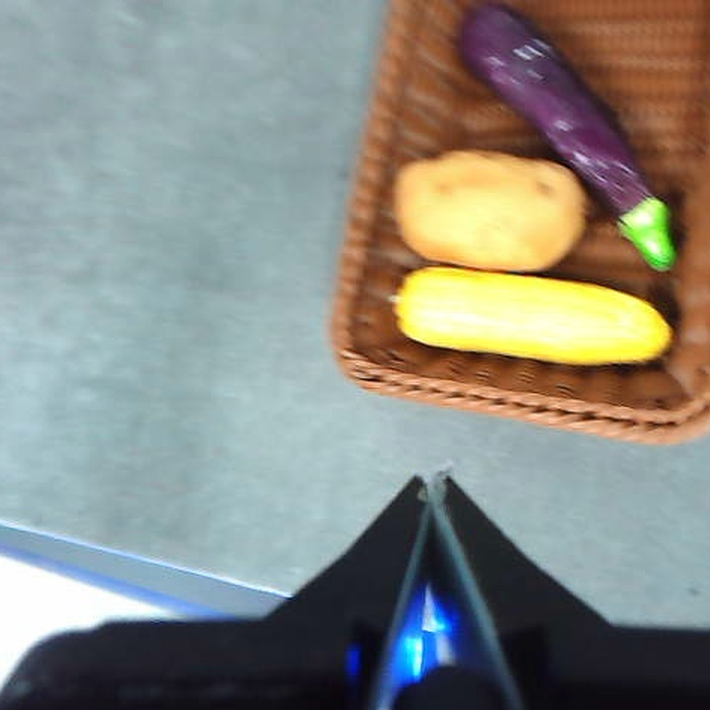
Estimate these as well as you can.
**Question:** If y grows downward from the top of the photo, does the yellow corn cob seen at (534, 315) have a smaller y than the purple eggplant seen at (560, 118)?
**Answer:** no

**Question:** In a selfie-style mirrored version of this photo, is the orange-brown potato seen at (490, 208) on the left side?
**Answer:** yes

